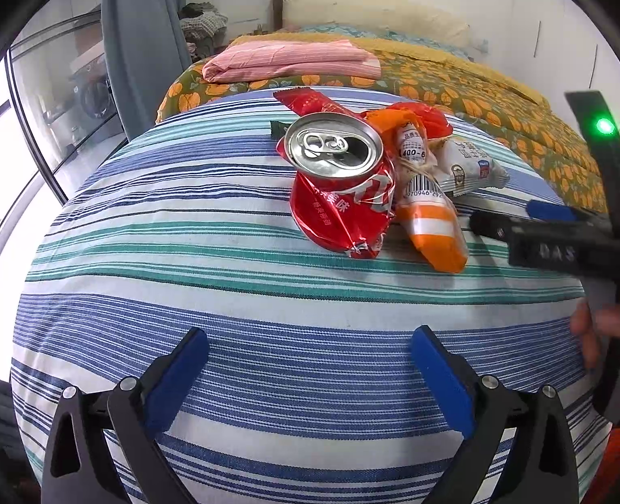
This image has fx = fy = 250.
Measured from the camera, the surface at <144, 329> is 11.1 centimeters away.
The camera sees the surface at <392, 443> at a depth of 8.0 centimeters.
How much farther the surface at <124, 116> is than the surface at <325, 120> from the camera: 91.7 centimeters.
